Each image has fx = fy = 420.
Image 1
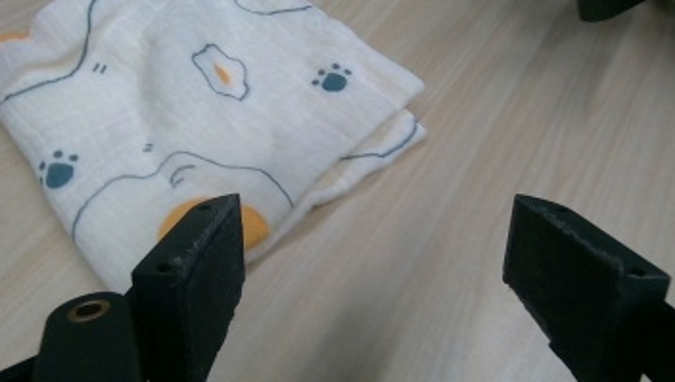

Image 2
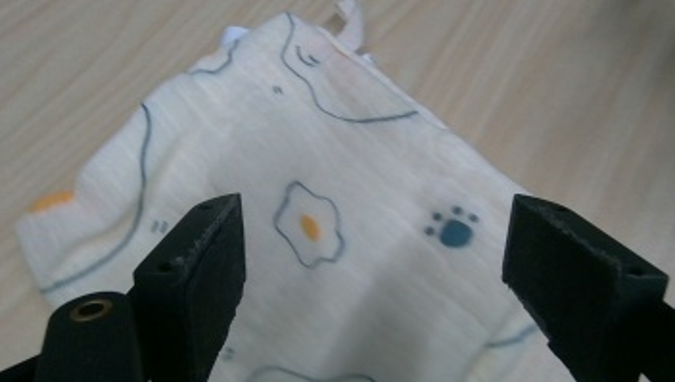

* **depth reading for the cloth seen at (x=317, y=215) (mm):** 154
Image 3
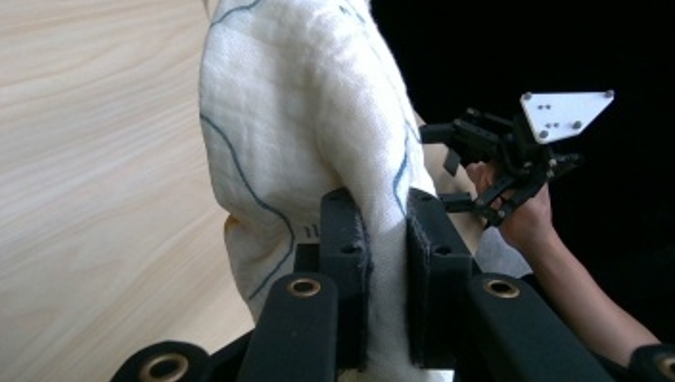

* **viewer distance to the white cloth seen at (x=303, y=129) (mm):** 104
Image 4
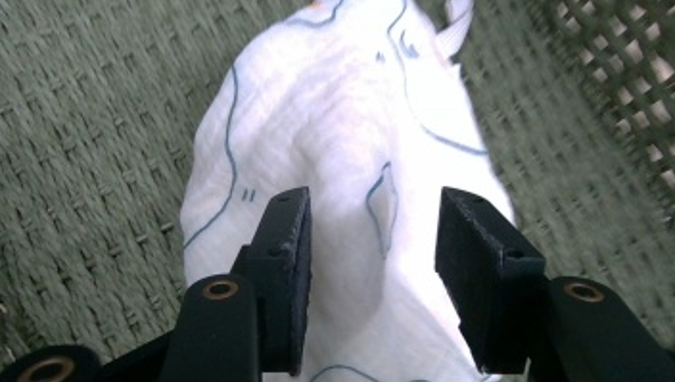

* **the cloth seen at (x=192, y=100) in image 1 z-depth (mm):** 168
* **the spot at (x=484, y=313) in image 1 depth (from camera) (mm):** 153
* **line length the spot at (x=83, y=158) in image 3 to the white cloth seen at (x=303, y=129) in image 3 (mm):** 226
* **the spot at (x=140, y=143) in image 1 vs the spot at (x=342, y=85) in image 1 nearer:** spot at (x=140, y=143) in image 1
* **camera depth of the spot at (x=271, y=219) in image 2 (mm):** 155
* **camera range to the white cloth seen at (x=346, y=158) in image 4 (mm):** 105
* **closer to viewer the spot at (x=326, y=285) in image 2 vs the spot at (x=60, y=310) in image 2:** spot at (x=60, y=310) in image 2
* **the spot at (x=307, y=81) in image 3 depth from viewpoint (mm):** 100
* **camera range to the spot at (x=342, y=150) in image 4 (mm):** 106
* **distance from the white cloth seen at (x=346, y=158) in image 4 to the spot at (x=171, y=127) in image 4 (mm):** 106
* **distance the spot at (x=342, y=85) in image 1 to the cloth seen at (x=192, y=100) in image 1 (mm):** 64
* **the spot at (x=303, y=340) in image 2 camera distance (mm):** 140
